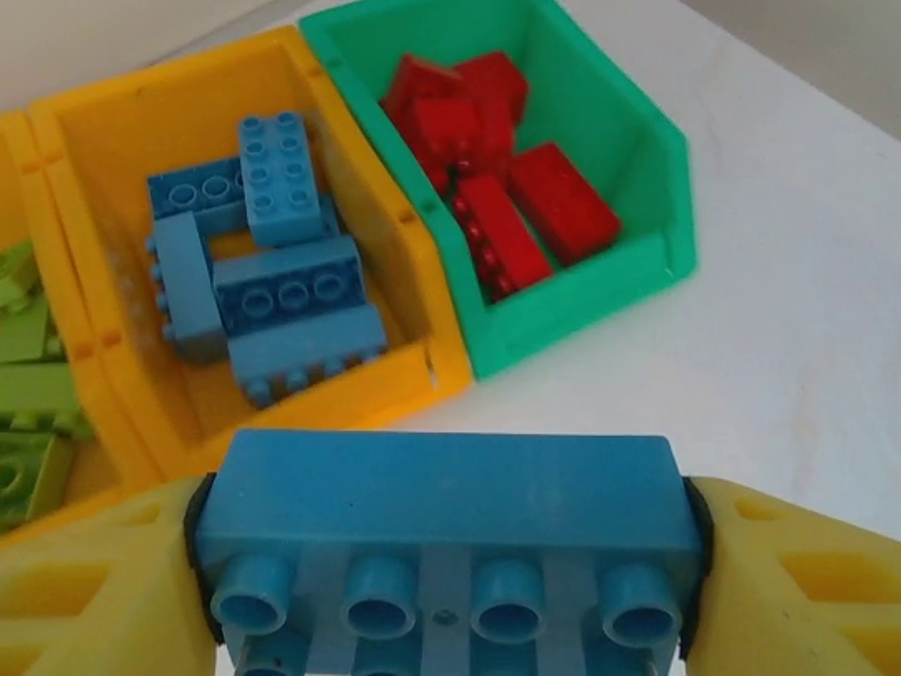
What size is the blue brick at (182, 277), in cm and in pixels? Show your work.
Physical size ≈ 6.7 cm
Opposite edges: (171, 218), (199, 361)
Size in the image = √((199 − 171)² + (361 − 218)²) = 146 px
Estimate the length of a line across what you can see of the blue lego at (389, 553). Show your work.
Physical size ≈ 6.1 cm
Opposite edges: (199, 553), (703, 553)
Size in the image = 703 − 199 = 504 px
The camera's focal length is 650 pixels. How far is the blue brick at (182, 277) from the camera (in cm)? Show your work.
Depth = focal length × physical size ÷ size in the image = 650 × 6.7 ÷ 146 = 29.8 cm
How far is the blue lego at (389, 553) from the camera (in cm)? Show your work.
Depth = focal length × physical size ÷ size in the image = 650 × 6.1 ÷ 504 = 7.9 cm
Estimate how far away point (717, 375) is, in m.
0.31
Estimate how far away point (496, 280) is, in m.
0.30
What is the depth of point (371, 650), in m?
0.09
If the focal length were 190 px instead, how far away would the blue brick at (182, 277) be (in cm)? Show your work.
Depth = focal length × physical size ÷ size in the image = 190 × 6.7 ÷ 146 = 8.7 cm
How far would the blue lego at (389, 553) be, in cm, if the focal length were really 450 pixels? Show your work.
Depth = focal length × physical size ÷ size in the image = 450 × 6.1 ÷ 504 = 5.4 cm
